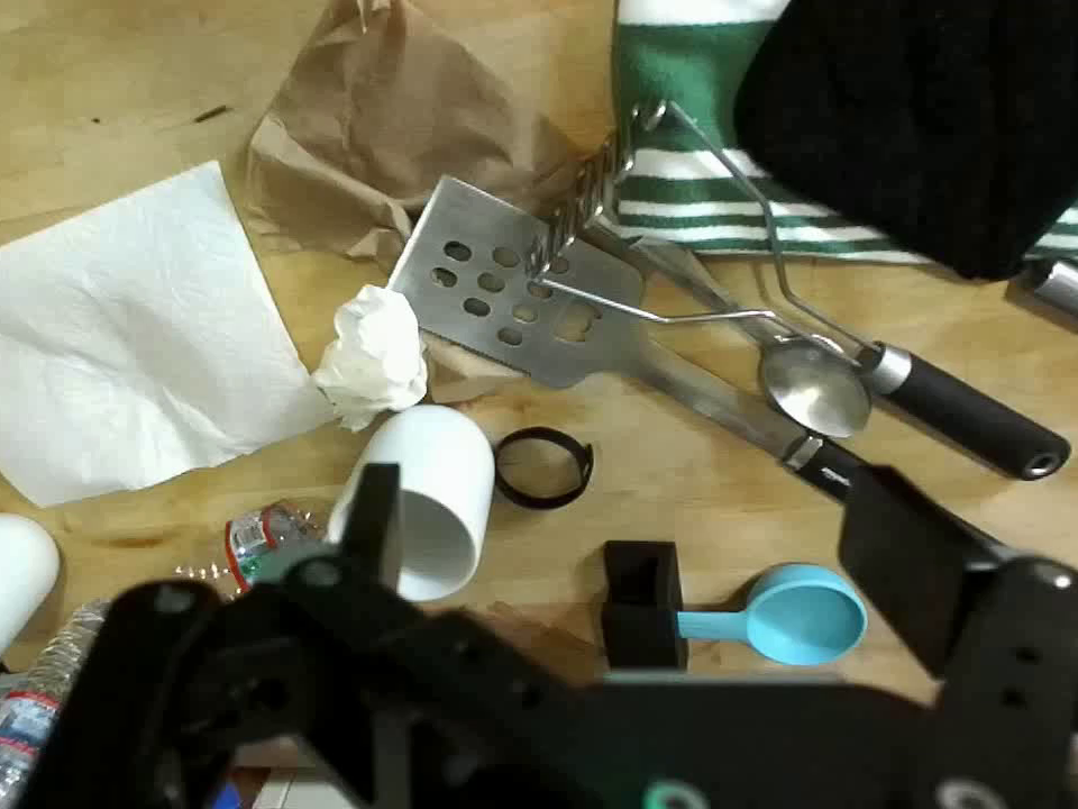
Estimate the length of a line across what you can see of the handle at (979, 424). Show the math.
Physical span ≈ 12.2 cm
Opposite edges: (860, 357), (1057, 468)
Span in pixels = sqrt((1057 - 860)^2 + (468 - 357)^2) = 226 px
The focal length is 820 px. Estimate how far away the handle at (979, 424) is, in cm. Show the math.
Depth = focal length * physical span / span in pixels = 820 * 12.2 / 226 = 44.3 cm
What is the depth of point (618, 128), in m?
0.389
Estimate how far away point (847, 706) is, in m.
0.092
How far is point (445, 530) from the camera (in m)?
0.499
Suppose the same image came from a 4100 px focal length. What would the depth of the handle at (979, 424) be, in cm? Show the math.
Depth = focal length * physical span / span in pixels = 4100 * 12.2 / 226 = 221.3 cm
